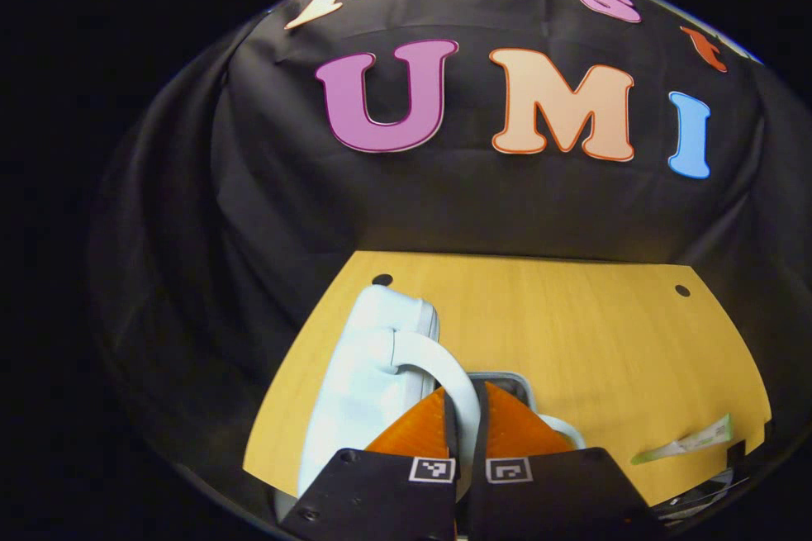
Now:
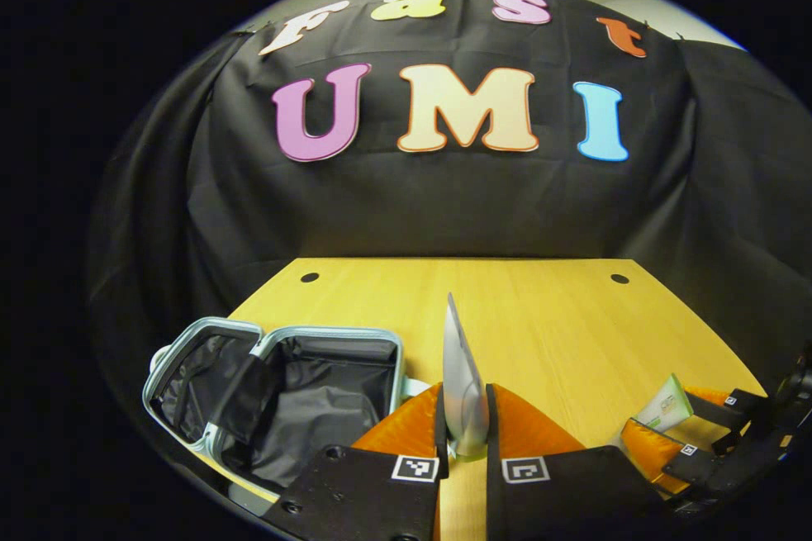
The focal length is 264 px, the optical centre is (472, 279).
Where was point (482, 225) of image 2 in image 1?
[567, 230]
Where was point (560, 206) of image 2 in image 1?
[641, 216]
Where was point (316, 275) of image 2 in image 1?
[389, 277]
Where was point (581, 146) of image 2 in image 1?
[671, 160]
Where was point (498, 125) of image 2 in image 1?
[599, 131]
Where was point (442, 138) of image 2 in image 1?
[542, 140]
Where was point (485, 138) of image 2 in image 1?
[585, 144]
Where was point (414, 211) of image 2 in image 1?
[500, 212]
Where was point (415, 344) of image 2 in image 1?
[524, 366]
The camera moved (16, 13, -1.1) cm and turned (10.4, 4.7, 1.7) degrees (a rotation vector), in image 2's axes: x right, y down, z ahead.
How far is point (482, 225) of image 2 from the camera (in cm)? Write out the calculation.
Match in image 1: (567, 230)
Lens distortion: too large to triangulate
Depth ≈ 68.0 cm
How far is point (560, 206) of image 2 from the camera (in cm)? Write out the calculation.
Match in image 1: (641, 216)
Lens distortion: too large to triangulate
Depth ≈ 65.6 cm
